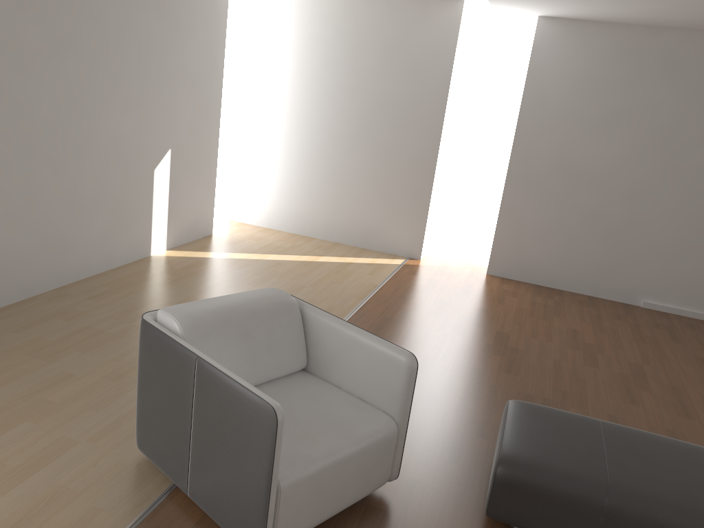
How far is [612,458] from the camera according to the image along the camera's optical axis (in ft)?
8.20

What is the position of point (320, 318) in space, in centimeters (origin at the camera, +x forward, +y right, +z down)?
(278, -14, 25)

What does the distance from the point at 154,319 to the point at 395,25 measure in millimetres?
4530

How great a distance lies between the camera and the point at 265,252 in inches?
236

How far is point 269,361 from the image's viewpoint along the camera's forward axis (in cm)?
268

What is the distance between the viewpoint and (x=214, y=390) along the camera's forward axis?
7.07 feet

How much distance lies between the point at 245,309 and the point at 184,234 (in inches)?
137

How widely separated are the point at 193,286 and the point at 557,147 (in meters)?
3.61

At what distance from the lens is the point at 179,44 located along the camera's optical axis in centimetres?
519

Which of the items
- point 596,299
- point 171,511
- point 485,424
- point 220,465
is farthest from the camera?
point 596,299

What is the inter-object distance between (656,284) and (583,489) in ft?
13.4

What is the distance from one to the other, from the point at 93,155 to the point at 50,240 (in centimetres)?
70

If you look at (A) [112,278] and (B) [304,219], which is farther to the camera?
(B) [304,219]

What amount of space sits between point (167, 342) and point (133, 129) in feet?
9.92

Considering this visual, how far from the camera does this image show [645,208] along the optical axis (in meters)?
5.70

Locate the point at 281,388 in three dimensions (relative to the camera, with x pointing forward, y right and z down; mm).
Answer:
(2666, -308, 543)

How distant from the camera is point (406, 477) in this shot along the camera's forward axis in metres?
2.78

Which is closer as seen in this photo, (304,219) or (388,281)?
(388,281)

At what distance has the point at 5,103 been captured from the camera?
3.67 meters

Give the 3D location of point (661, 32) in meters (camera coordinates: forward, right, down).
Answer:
(5.34, 2.71, -2.03)

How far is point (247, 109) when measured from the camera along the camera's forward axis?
6719mm

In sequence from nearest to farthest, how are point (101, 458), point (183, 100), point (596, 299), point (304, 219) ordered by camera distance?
1. point (101, 458)
2. point (183, 100)
3. point (596, 299)
4. point (304, 219)

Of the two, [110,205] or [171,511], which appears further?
[110,205]
